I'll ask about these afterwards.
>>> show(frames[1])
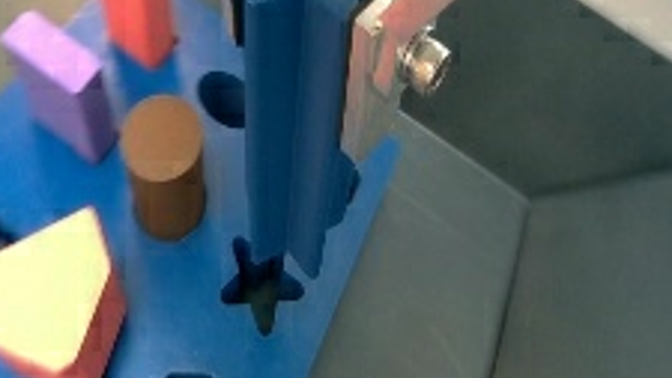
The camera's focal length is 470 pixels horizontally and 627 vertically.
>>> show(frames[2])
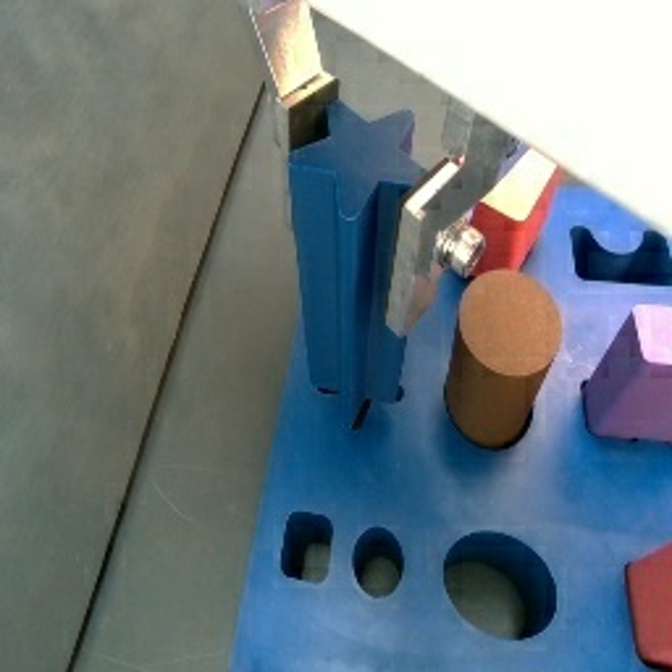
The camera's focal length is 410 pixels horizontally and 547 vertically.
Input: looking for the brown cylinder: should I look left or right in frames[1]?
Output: left
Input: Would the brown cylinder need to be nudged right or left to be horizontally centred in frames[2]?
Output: left
